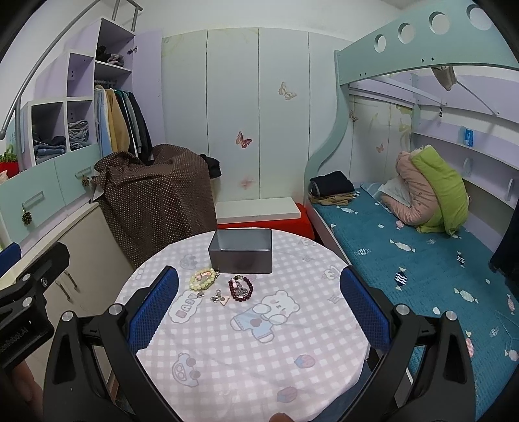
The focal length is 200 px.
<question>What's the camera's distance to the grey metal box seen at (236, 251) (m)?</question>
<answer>Its depth is about 0.426 m.</answer>
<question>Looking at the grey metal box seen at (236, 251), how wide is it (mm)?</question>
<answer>About 140 mm across.</answer>
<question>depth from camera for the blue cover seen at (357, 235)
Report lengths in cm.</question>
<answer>104.6 cm from the camera.</answer>
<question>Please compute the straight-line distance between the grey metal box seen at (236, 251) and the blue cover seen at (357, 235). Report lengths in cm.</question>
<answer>That's roughly 87.3 cm.</answer>
